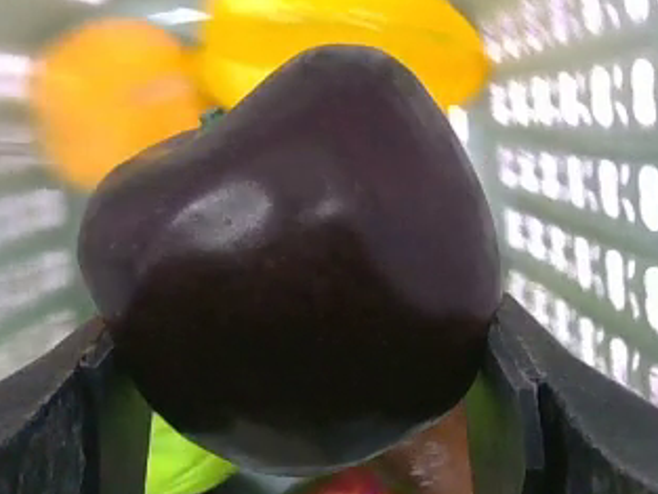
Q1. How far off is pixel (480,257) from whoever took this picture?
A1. 4.6 inches

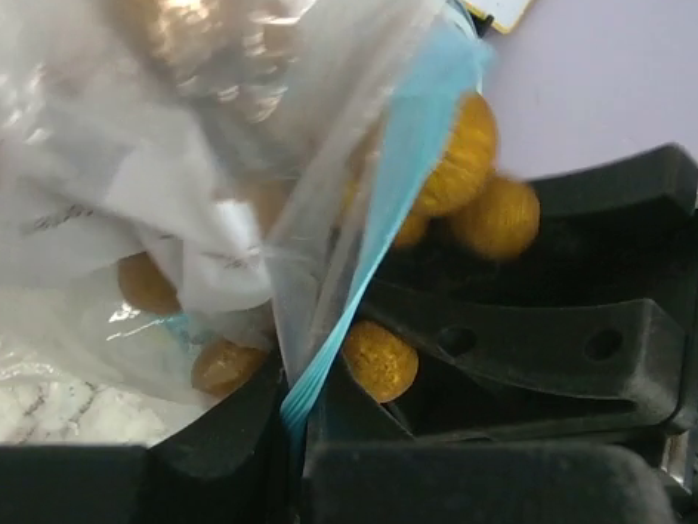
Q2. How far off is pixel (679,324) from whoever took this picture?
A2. 4.8 inches

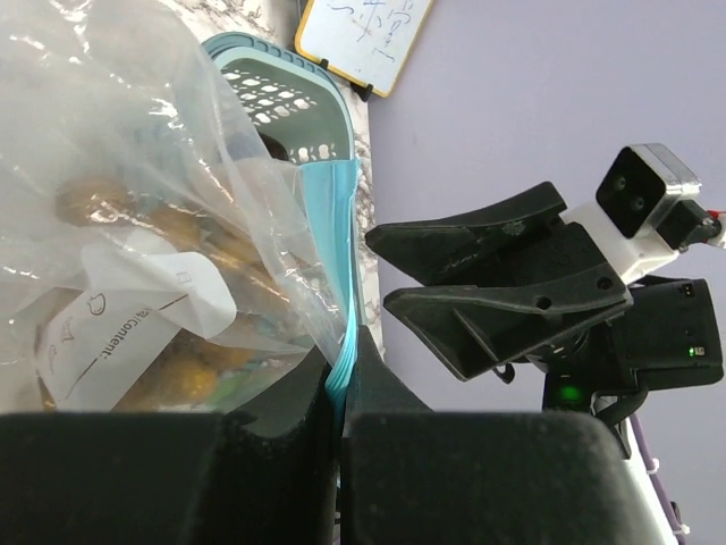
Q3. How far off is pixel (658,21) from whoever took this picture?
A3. 25.4 inches

